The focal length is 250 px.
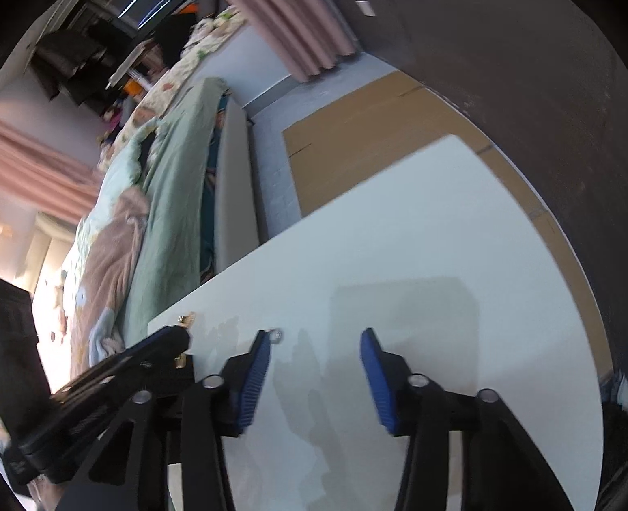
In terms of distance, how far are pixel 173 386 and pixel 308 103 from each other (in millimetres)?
1386

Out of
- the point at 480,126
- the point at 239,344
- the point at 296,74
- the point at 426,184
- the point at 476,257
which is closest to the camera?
the point at 476,257

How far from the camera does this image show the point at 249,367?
3.48 inches

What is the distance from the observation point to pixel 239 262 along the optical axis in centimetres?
24.0

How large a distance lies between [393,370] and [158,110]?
1829 millimetres

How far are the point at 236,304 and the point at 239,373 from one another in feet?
0.478

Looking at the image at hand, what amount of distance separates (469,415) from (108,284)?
1.988 ft

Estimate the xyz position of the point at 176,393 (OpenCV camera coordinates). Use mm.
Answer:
(-133, 131, 186)

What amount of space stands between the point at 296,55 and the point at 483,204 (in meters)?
1.439

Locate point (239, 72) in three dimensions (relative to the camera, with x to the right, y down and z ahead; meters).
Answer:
(-0.451, -1.132, 1.183)

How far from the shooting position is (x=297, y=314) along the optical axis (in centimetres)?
18.3

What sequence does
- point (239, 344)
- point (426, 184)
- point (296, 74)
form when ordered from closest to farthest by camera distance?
point (426, 184)
point (239, 344)
point (296, 74)

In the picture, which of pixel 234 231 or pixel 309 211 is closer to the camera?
pixel 234 231

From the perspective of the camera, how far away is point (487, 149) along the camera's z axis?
0.583 meters

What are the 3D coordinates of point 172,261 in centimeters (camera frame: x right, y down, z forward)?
(-27.2, 0.8, 42.6)

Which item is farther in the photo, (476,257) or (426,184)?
(426,184)

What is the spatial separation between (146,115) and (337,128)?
1.295 meters

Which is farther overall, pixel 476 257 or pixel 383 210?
pixel 383 210

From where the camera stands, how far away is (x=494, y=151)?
1.858ft

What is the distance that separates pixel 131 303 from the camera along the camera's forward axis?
1.275 ft

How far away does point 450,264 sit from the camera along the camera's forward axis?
13.7 centimetres

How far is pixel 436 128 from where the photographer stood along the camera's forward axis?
705mm

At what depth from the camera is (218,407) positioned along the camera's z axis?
67 millimetres
